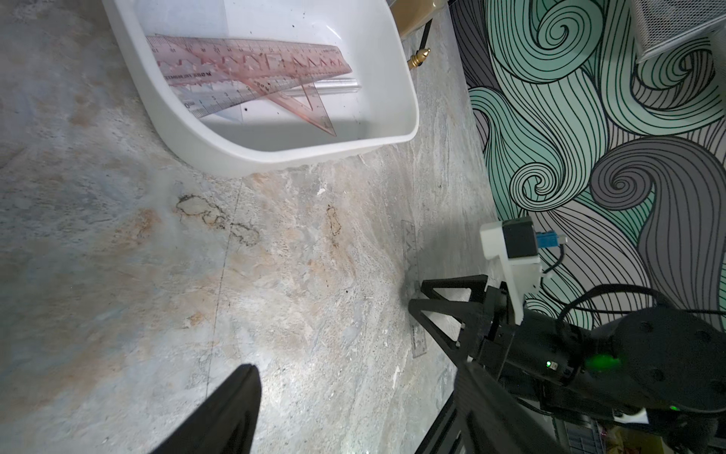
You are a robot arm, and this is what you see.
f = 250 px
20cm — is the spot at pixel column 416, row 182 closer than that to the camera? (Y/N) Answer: N
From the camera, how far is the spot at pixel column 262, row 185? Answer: 20.6cm
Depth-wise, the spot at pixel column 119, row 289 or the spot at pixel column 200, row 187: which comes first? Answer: the spot at pixel column 119, row 289
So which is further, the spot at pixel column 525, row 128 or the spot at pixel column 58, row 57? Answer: the spot at pixel column 525, row 128
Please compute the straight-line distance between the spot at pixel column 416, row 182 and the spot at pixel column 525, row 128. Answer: 43.8cm
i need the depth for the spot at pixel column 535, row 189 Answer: 63.3cm
